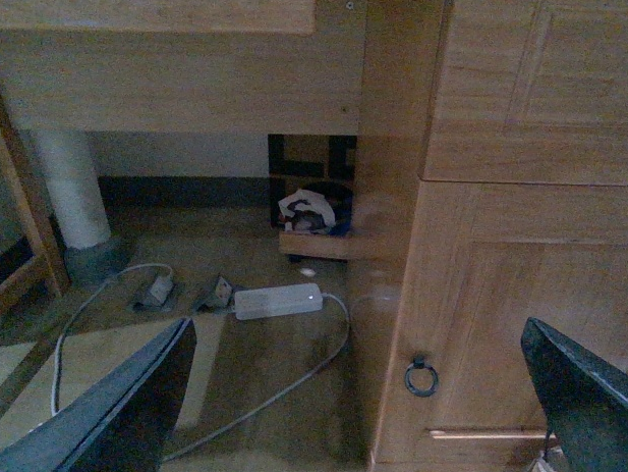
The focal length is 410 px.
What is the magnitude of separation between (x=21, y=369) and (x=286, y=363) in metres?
0.558

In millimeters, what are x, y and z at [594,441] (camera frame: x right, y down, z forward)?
(55, 40, 78)

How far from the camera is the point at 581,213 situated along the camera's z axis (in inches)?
15.99

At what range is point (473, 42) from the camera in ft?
1.054

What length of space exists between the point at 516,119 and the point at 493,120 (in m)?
0.021

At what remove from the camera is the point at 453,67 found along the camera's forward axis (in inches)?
13.02

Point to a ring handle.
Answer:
[420, 378]

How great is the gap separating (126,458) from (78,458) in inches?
0.56

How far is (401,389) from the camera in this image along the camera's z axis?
539 mm

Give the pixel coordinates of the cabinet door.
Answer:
[511, 326]

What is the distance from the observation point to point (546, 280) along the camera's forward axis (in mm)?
447

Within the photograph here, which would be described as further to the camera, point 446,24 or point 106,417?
point 446,24

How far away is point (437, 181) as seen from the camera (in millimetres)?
384

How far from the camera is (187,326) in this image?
97mm

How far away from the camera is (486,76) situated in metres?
0.334

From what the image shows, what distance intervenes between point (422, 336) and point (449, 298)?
64 mm

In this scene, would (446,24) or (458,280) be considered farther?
(458,280)

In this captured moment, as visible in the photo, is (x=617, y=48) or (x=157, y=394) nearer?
(x=157, y=394)

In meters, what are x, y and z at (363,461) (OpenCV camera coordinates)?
(0.082, 0.370, 0.658)
